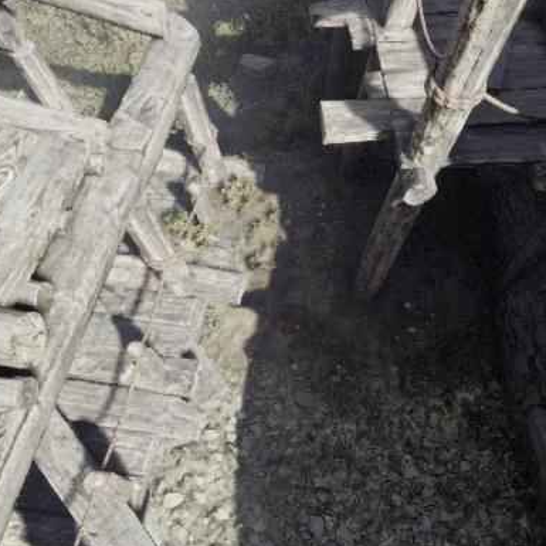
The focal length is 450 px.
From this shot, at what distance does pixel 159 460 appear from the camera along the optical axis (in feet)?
18.9

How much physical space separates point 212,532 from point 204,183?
5614 millimetres

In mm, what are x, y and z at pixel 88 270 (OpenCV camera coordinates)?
(-1662, 9, 4275)

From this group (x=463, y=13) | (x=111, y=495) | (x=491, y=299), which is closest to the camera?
(x=463, y=13)

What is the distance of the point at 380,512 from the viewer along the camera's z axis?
597 centimetres

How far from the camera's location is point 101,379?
19.4ft

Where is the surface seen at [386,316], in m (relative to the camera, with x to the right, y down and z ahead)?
(1.80, 0.72, 7.01)

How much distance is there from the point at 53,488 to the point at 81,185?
3412mm

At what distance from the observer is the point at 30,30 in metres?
11.7

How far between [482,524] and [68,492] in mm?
5511

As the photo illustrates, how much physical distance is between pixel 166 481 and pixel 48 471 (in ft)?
5.68

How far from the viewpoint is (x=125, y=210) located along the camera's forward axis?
4.90 meters

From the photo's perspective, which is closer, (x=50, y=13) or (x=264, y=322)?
(x=264, y=322)

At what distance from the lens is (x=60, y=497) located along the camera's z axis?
4.89m

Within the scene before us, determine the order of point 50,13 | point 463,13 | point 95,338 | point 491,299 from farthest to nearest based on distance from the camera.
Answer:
point 50,13
point 491,299
point 95,338
point 463,13

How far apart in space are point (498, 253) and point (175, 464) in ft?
19.1

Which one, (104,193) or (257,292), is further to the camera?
(257,292)

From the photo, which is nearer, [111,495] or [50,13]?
[111,495]

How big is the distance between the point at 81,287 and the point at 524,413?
18.9 ft

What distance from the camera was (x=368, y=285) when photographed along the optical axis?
6.66m

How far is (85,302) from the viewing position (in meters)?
4.16

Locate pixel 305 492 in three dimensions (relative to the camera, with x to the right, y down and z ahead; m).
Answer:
(0.47, 3.19, 6.15)

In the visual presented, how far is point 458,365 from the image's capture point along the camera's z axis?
685 centimetres
